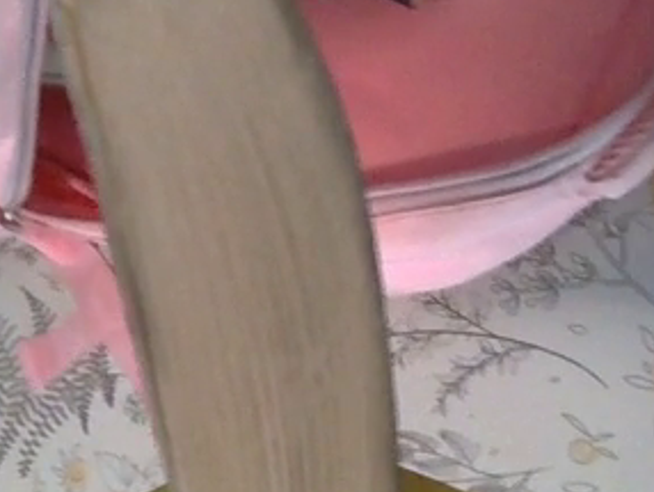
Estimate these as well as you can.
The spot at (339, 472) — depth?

About 54 millimetres.

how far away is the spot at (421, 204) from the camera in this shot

About 291 millimetres.

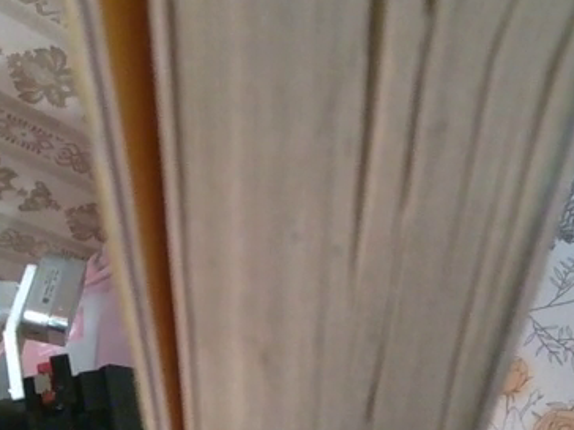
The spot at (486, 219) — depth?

About 50 millimetres.

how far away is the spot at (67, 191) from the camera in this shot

About 705 millimetres.

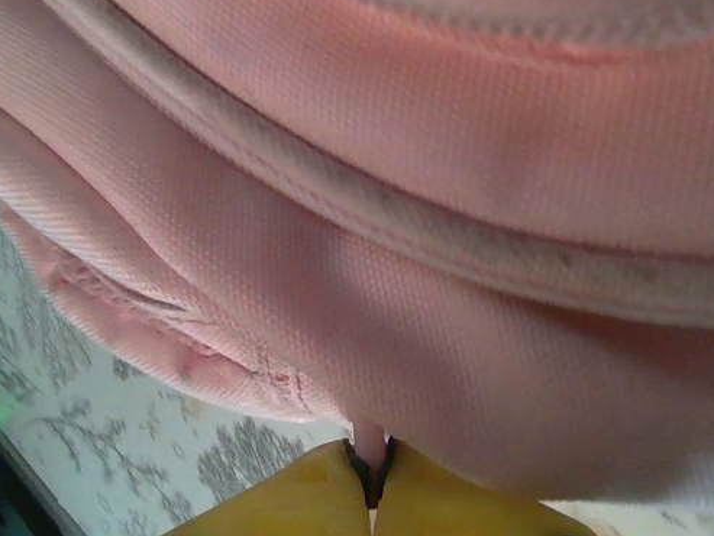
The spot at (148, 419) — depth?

About 240 millimetres.

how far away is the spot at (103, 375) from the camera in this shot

About 256 millimetres.

